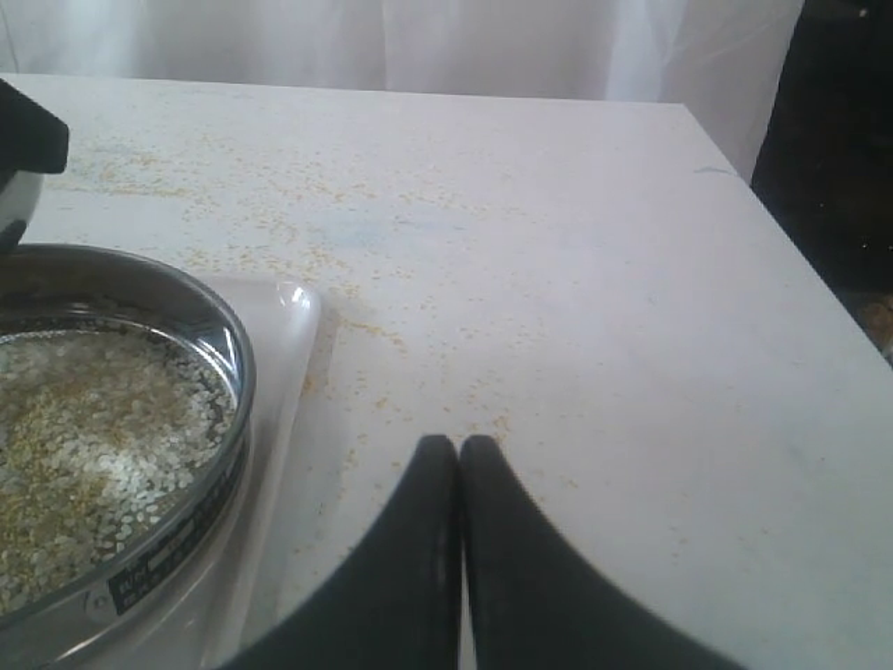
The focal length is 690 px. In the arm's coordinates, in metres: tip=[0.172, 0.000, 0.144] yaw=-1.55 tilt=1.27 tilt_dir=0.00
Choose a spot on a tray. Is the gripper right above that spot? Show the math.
Tray: at (286, 363)
Spot straight below the gripper: below the picture
Error right in the picture ≈ -0.069 m
Error up in the picture ≈ 0.191 m
Picture right, in the arm's axes = (cos(yaw), sin(yaw)) = (cos(-1.55), sin(-1.55)) = (0.021, -1.000)
Picture up, in the arm's axes = (-sin(yaw), cos(yaw)) = (1.000, 0.021)
Move = error right × picture right + error up × picture up = -0.069 × (0.021, -1.000) + 0.191 × (1.000, 0.021) = (0.190, 0.073) m
Goal = tip + move = (0.172, 0.000) + (0.190, 0.073) = (0.362, 0.073) m
Length of the move = √(0.190² + 0.073²) = 0.204 m
Lined up (within 0.02 m)? 0.204 ≥ 0.02, so no
